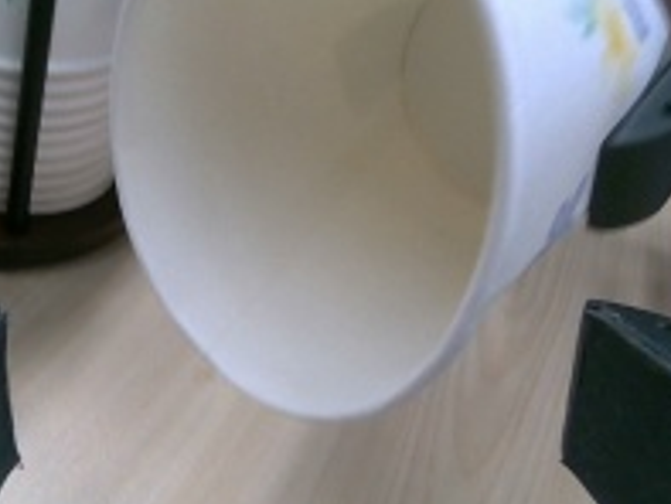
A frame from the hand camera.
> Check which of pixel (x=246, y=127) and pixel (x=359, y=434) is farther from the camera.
Looks like pixel (x=359, y=434).
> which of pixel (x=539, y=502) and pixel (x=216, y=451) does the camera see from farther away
That's pixel (x=539, y=502).
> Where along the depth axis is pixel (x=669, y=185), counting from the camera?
About 13.0cm.
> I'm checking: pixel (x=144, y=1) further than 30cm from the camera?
no
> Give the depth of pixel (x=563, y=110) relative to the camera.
Estimated at 9.7cm.
